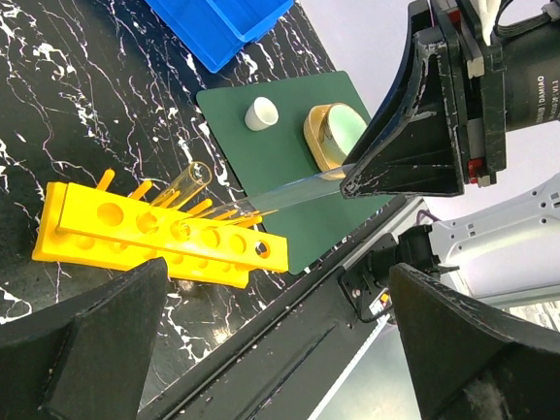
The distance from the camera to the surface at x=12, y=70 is thirty-nine centimetres.
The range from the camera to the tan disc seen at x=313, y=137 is sixty-five centimetres.
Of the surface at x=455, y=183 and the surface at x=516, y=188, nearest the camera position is the surface at x=455, y=183.
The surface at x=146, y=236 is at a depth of thirty-three centimetres.
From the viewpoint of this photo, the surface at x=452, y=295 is ten centimetres away.
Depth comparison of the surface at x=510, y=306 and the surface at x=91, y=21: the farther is the surface at x=510, y=306.
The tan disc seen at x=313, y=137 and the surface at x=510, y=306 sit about sixty-one centimetres from each other.
